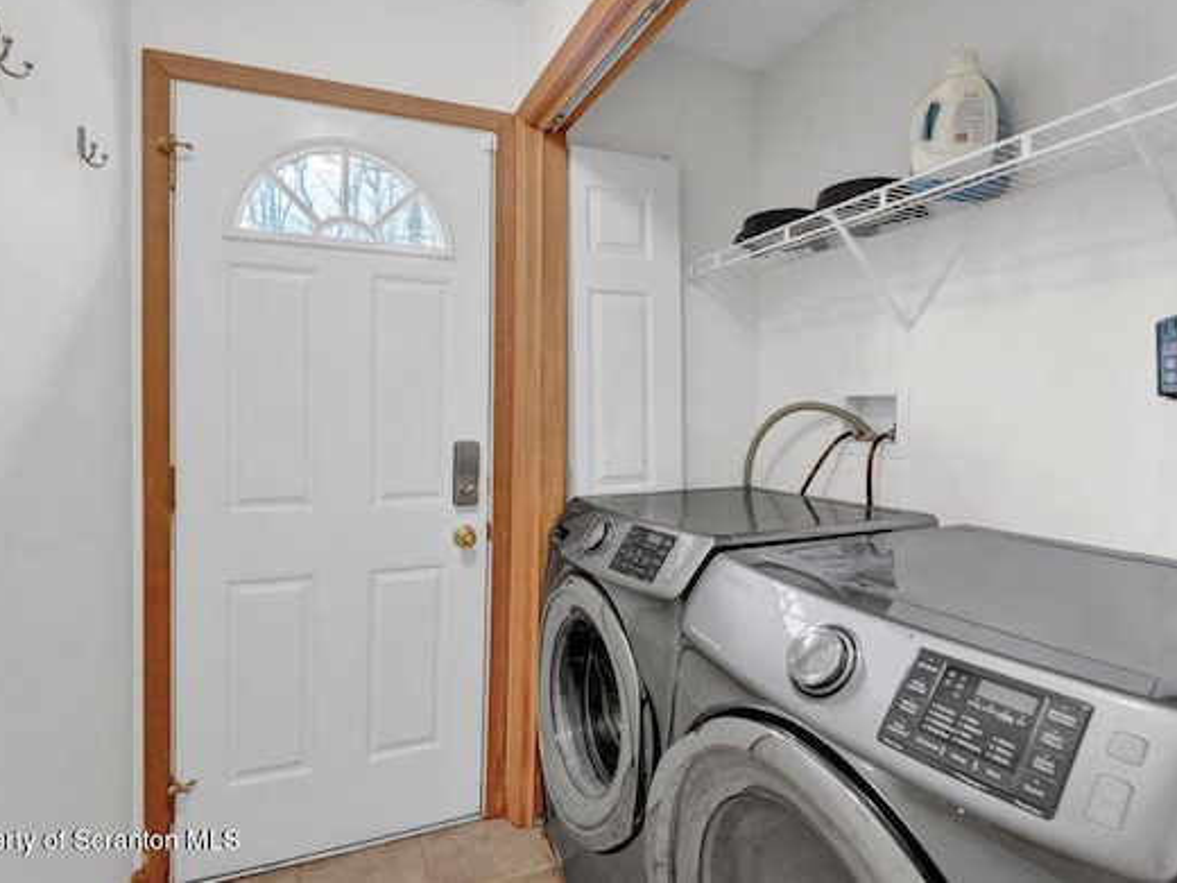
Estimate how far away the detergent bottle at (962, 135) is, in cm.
133.0
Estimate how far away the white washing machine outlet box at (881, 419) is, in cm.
176.4
